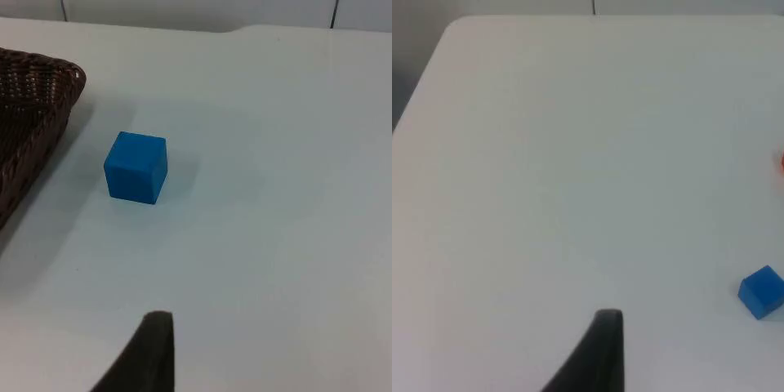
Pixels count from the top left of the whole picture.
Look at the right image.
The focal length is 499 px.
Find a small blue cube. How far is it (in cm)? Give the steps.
Pixel: (764, 291)
Edge pixels: (745, 306), (780, 278)
Size in pixels = √((780 - 745)² + (306 - 278)²) = 45 px
Real size ≈ 3.8 cm
Depth = focal length × real size / size in pixels = 499 × 3.8 / 45 = 42.1 cm
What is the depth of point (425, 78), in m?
0.661
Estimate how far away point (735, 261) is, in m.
0.468
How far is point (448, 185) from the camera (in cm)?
53.8
